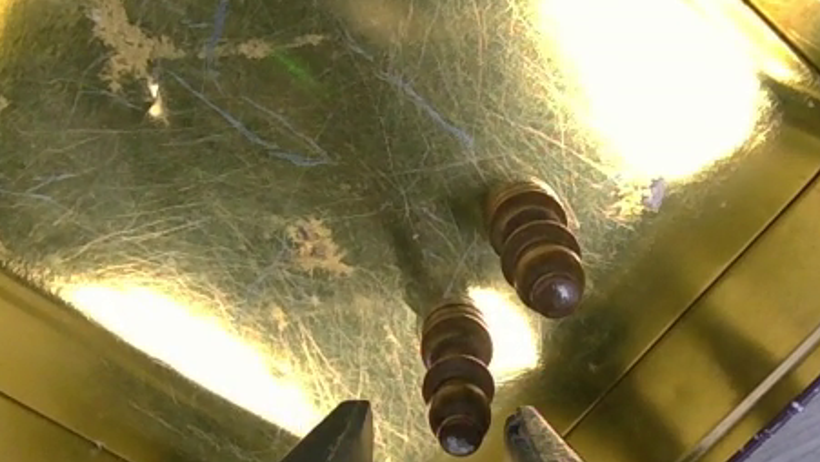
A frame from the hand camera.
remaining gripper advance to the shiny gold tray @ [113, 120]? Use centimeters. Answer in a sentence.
Looking down the gripper's axis, the fingertips are behind the shiny gold tray @ [113, 120] by 5.4 cm.
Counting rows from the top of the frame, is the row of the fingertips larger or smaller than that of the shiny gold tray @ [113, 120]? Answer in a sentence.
The row number is larger for the fingertips.
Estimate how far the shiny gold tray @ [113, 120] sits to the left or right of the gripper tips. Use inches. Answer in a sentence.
Relative to the jaws, the side-to-side position of the shiny gold tray @ [113, 120] is 2.6 in left.
